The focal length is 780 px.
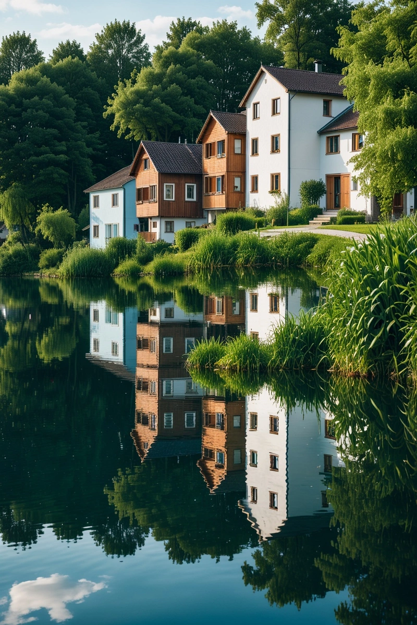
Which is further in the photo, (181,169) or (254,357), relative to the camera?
(181,169)

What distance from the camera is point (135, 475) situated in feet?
27.4

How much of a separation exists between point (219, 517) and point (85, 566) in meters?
1.45

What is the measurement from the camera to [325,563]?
6.02 metres

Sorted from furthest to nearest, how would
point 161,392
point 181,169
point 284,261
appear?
1. point 181,169
2. point 284,261
3. point 161,392

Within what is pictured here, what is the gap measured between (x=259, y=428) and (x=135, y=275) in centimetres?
3777

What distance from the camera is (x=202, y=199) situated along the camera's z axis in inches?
2416

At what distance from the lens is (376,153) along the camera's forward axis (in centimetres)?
3706

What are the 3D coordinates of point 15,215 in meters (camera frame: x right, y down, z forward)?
(-17.07, -8.59, 68.94)

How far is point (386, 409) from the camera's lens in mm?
11289

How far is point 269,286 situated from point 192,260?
40.2ft

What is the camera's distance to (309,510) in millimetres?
7223

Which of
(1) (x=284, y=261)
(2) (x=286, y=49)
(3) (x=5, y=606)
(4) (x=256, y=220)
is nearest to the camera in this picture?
(3) (x=5, y=606)

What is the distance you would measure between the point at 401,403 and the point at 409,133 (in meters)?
26.3

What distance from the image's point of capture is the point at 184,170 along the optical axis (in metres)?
60.7

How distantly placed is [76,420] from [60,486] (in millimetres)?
3254

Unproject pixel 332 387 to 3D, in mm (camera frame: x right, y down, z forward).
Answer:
(2083, 1253, 13070)

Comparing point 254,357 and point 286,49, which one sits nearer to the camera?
point 254,357

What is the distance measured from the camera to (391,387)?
12906 millimetres

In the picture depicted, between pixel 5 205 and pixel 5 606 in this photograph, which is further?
pixel 5 205

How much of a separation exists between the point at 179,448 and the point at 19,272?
181 feet

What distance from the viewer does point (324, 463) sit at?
8.75 meters

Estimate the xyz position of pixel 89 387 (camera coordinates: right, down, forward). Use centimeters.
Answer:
(-214, 135, 1401)
